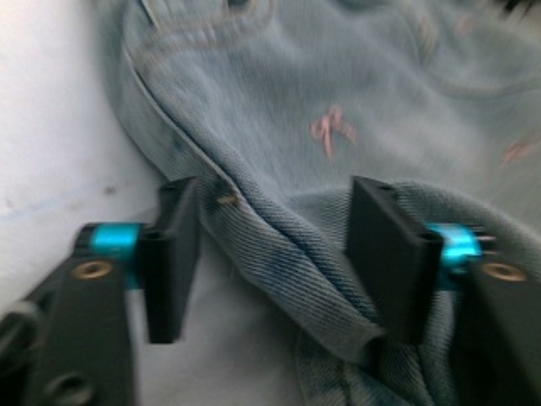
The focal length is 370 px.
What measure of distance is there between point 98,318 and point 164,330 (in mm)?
23

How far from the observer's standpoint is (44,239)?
0.333ft

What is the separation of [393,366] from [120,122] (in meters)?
0.118

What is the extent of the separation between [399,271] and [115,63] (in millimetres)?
133

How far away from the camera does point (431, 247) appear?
7.6 centimetres

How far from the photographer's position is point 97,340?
0.168 ft

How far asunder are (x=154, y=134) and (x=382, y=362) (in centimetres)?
9.3

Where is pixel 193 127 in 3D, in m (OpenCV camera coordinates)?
(-0.024, -0.024, 0.114)

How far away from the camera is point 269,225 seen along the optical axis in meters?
0.099

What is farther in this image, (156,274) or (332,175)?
(332,175)

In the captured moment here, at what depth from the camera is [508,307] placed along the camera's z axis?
2.58 inches

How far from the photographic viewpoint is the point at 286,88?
0.581ft

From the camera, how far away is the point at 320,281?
0.095 metres

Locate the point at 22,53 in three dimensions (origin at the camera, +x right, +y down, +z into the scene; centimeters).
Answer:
(-9.8, -5.9, 13.6)

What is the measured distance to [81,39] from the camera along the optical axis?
15.4 centimetres

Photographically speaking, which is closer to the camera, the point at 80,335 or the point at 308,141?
the point at 80,335

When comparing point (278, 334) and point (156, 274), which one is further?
point (278, 334)
